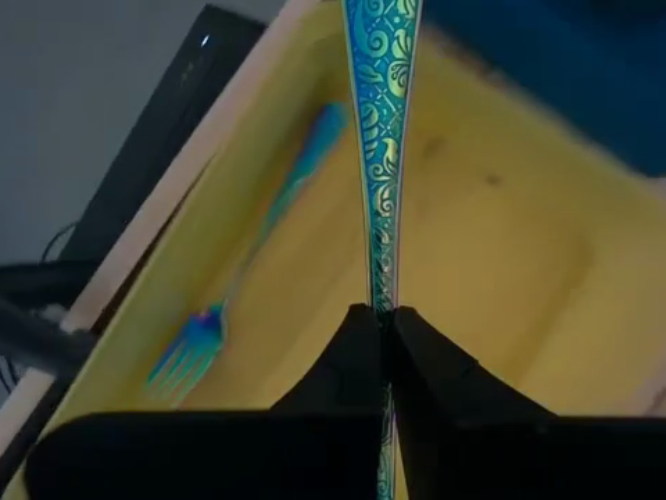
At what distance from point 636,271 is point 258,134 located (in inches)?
7.88

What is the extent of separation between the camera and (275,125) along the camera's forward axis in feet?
0.661

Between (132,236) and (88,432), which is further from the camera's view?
(132,236)

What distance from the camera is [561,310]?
227mm

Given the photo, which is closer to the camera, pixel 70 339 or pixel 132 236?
pixel 70 339

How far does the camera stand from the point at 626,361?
0.740ft

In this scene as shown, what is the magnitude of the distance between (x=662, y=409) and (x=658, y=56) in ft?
0.597

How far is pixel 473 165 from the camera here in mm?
228

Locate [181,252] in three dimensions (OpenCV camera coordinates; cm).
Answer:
(-6.5, 0.1, 19.6)

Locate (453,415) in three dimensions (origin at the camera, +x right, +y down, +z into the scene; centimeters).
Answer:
(1.6, 2.3, 6.0)

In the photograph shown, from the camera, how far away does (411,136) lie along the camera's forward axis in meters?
0.230

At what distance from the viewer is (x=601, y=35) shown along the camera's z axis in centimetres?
22.2

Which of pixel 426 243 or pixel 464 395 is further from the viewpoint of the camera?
pixel 426 243

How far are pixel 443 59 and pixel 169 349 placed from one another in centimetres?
20.4

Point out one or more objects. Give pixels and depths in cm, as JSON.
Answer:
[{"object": "iridescent blue-teal utensil", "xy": [380, 125], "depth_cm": 8.9}]

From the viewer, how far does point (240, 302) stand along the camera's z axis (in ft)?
0.777

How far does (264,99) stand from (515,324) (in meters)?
0.164

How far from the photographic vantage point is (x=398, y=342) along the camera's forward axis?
0.286ft
